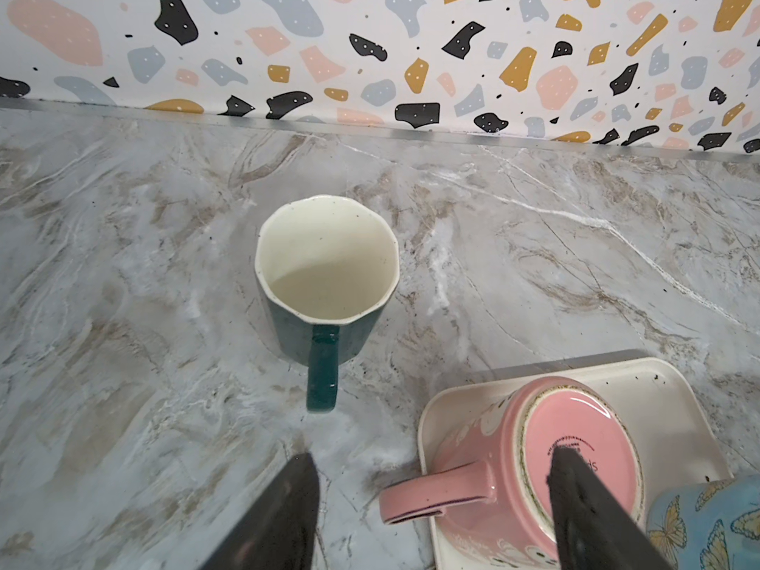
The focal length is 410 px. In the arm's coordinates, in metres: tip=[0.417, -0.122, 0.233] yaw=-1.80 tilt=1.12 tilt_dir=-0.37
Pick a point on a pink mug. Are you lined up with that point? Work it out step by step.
Pink mug: at (594, 432)
Going straight down, the gripper lands at: (342, 537)
Error right in the image ≈ 0.121 m
Error up in the image ≈ 0.040 m
Image right, in the arm's axes = (cos(yaw), sin(yaw)) = (cos(-1.80), sin(-1.80)) = (-0.227, -0.974)
Image up, in the arm's axes = (-sin(yaw), cos(yaw)) = (0.974, -0.227)
Move = error right · image right + error up · image up = 0.121 · (-0.227, -0.974) + 0.040 · (0.974, -0.227) = (0.011, -0.127) m
Target = tip + move = (0.417, -0.122) + (0.011, -0.127) = (0.428, -0.249) m
Length of the move = √(0.011² + (-0.127)²) = 0.127 m
Lined up (within 0.02 m)? 0.127 ≥ 0.02, so no
